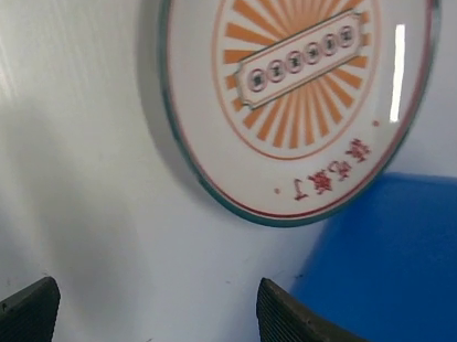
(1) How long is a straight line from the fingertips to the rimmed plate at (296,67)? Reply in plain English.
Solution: It's 17.1 cm.
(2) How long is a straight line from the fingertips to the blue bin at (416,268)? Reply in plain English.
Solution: It's 15.9 cm.
